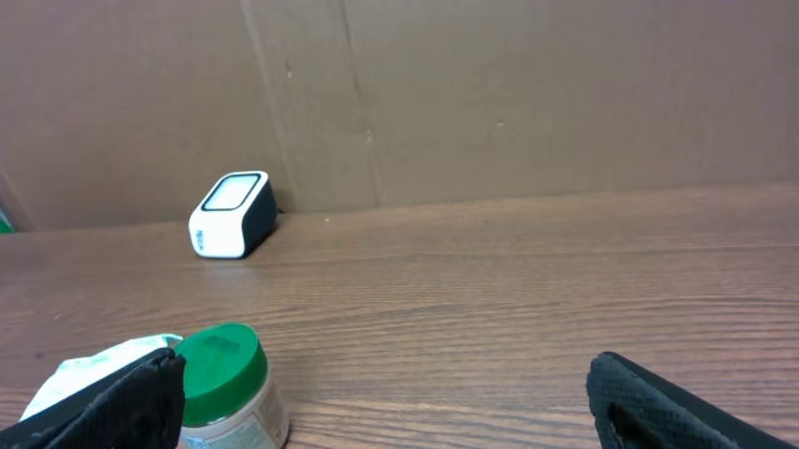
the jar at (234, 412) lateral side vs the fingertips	Left.
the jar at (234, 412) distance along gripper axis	4.0 inches.
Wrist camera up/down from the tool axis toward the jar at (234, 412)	Down.
